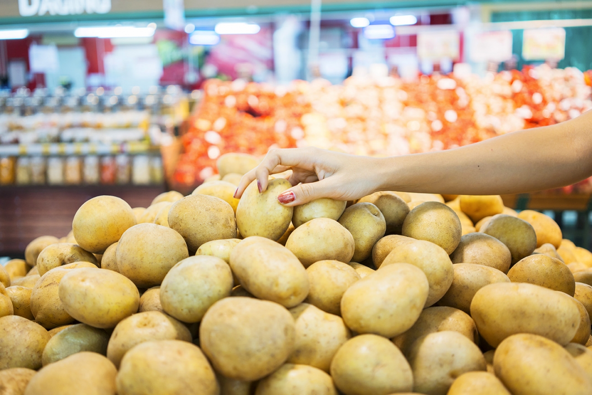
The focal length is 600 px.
**Tell me how far into the scene the yellow potato seen at (524,312) sits, measured from the camera. Use meters. No need to be exact. Just the number.**
0.60

**Quick one: depth of the spot at (271,191)? Use meters. No need to be exact. Just the number.**
0.73

**What's the length of the vector from the yellow potato seen at (524,312) to the spot at (500,187)? Use meters. No need to be exact. Just the number.**
0.22

**Checking: how far is the spot at (500,187) from my camera right now? Use meters. No need to be exact. Just the number.**
0.78

**What's the depth to the spot at (276,223)? Use meters. No need to be exact. Just the number.**
0.72

**quick q: the spot at (374,179) under 0.34 metres from the cam?**
No.

